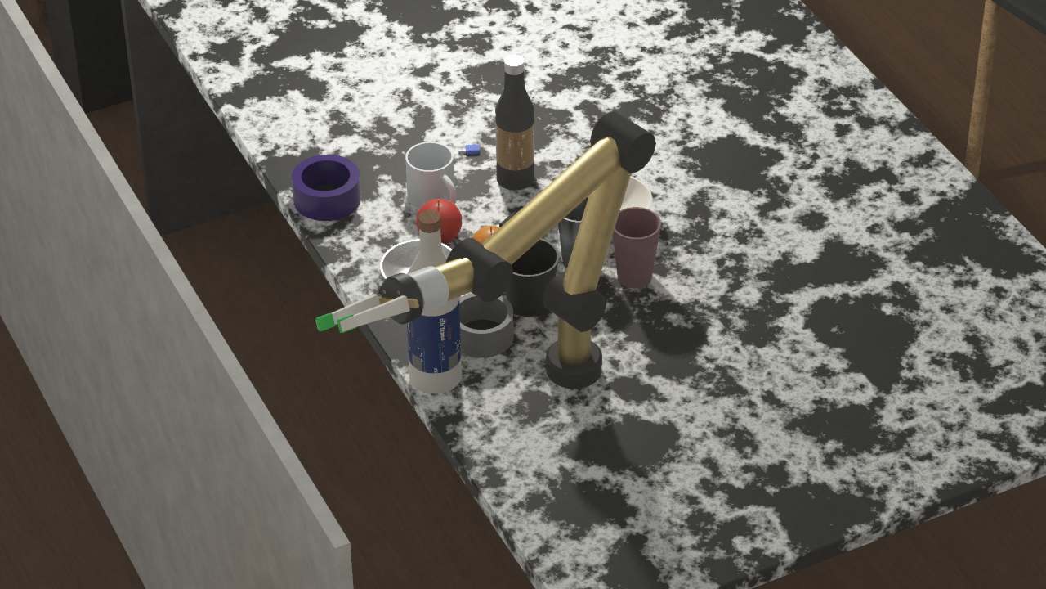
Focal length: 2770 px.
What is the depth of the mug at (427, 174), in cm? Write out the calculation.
Real size ~ 7.2 cm
Endpoints: (406, 176), (452, 172)
Apparent size = sqrt((452 - 406)**2 + (176 - 172)**2) = 46 px
Depth = focal length * real size / apparent size = 2770 * 7.2 / 46 = 433.6 cm
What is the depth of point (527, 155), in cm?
430.8
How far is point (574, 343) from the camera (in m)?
3.962
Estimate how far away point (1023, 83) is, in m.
5.540
